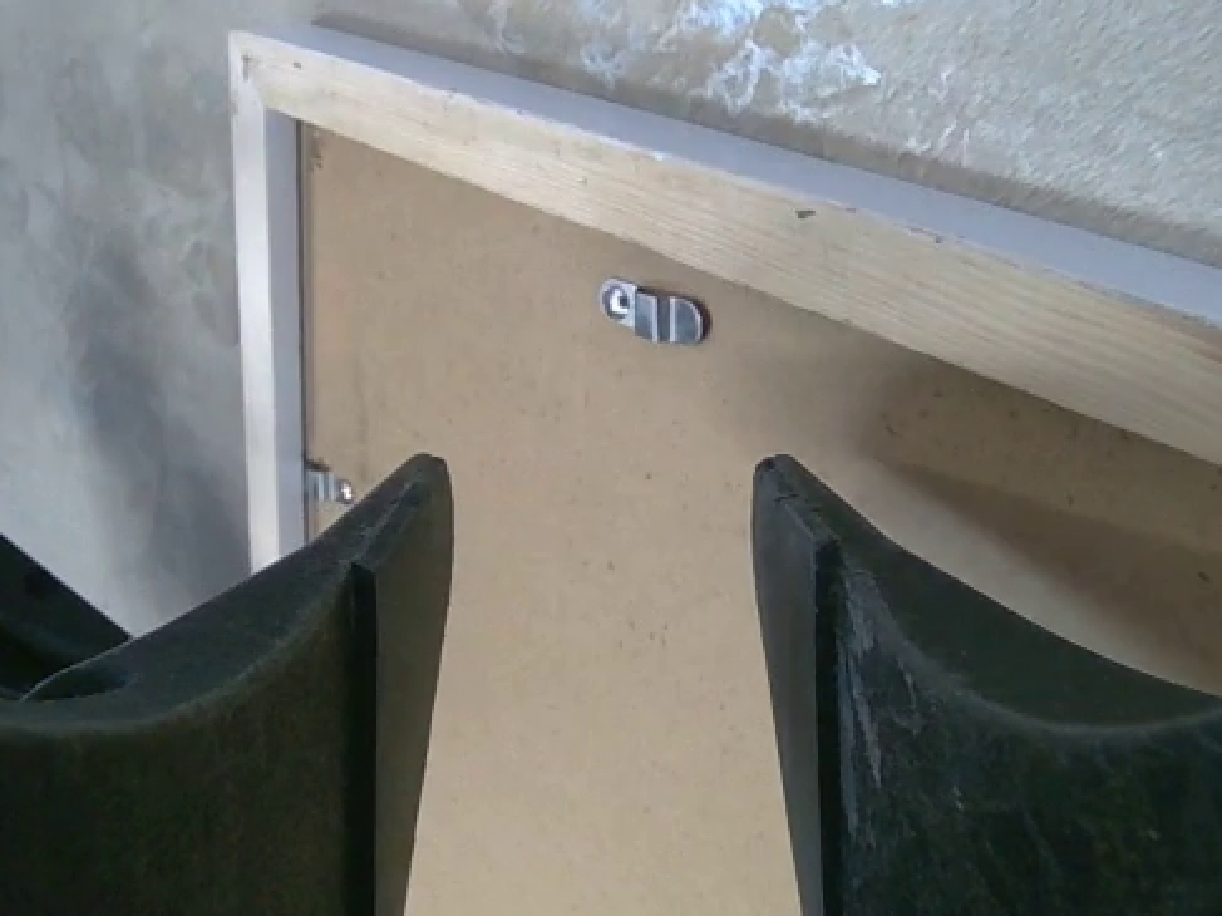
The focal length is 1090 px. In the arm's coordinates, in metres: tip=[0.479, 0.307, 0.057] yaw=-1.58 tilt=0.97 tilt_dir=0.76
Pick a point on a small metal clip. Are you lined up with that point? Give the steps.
Small metal clip: pixel (656, 312)
Where the gripper would land if it went straight down: (755, 424)
Error right in the image ~ -0.017 m
Error up in the image ~ 0.016 m
Image right, in the arm's axes = (cos(yaw), sin(yaw)) = (cos(-1.58), sin(-1.58)) = (-0.009, -1.000)
Image up, in the arm's axes = (-sin(yaw), cos(yaw)) = (1.000, -0.009)
Move = error right * image right + error up * image up = -0.017 * (-0.009, -1.000) + 0.016 * (1.000, -0.009) = (0.016, 0.017) m
Target = tip + move = (0.479, 0.307) + (0.016, 0.017) = (0.495, 0.324) m
Length of the move = sqrt(0.016**2 + 0.017**2) = 0.023 m
Lined up (within 0.02 m)? 0.023 >= 0.02, so no
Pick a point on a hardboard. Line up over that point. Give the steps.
Hardboard: pixel (603, 811)
Where the gripper would land if it went straight down: (755, 424)
Error right in the image ~ -0.040 m
Error up in the image ~ -0.096 m
Image right, in the arm's axes = (cos(yaw), sin(yaw)) = (cos(-1.58), sin(-1.58)) = (-0.009, -1.000)
Image up, in the arm's axes = (-sin(yaw), cos(yaw)) = (1.000, -0.009)
Move = error right * image right + error up * image up = -0.040 * (-0.009, -1.000) + (-0.096) * (1.000, -0.009) = (-0.096, 0.041) m
Target = tip + move = (0.479, 0.307) + (-0.096, 0.041) = (0.383, 0.348) m
Length of the move = sqrt((-0.096)**2 + 0.041**2) = 0.104 m
Lined up to begin with (within 0.02 m)? 0.104 >= 0.02, so no
